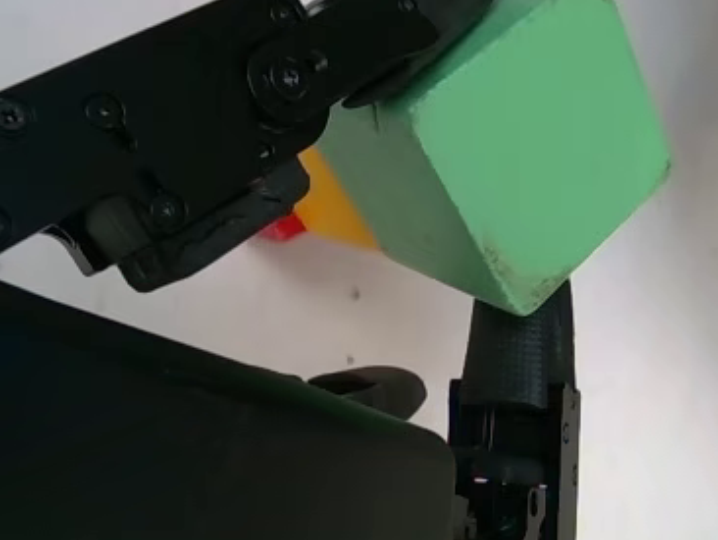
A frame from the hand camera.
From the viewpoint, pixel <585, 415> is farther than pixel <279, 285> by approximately 3.4 inches.
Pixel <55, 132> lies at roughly 3.0 inches from the camera.
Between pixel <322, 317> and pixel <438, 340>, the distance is 2.2 inches.
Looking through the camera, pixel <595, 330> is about 14.4 inches away.
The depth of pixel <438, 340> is 12.8 inches.
